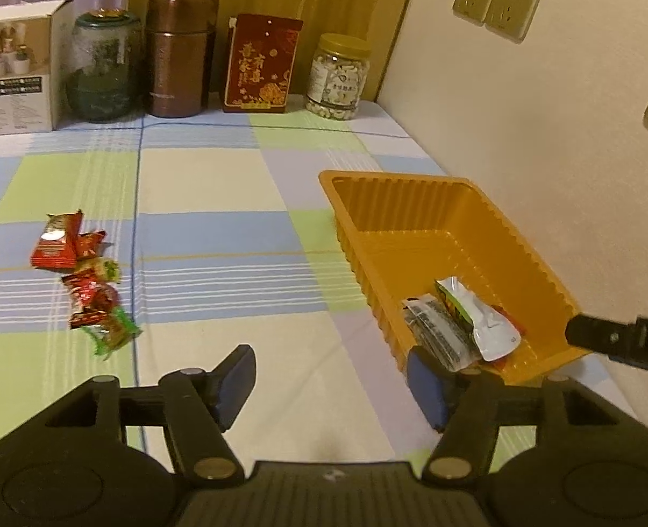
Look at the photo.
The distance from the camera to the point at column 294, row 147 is 22.5 inches.
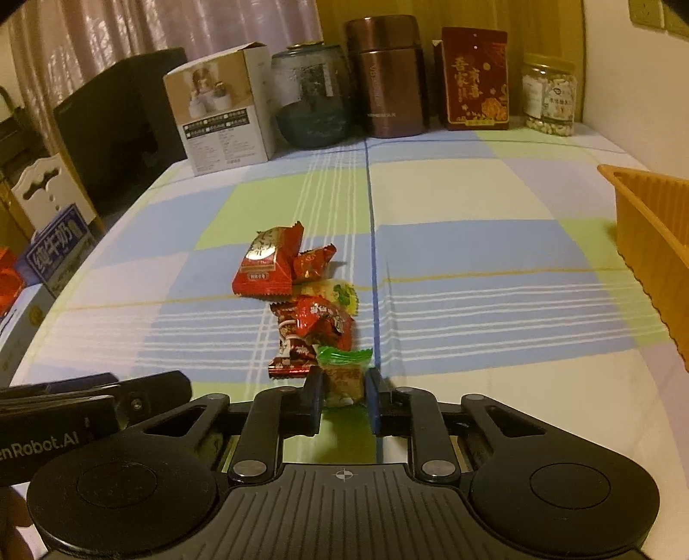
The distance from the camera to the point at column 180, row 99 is 14.2 inches.
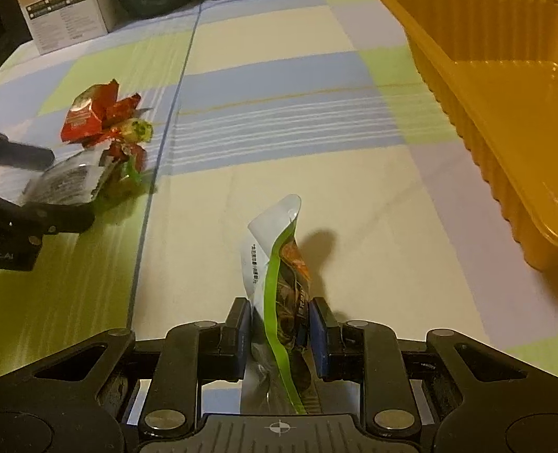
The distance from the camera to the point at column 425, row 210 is 8.2 inches.
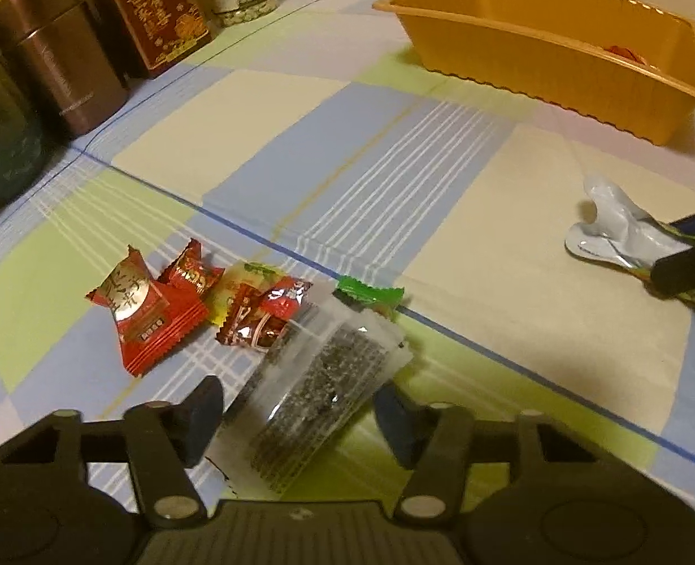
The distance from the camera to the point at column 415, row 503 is 2.5 inches.
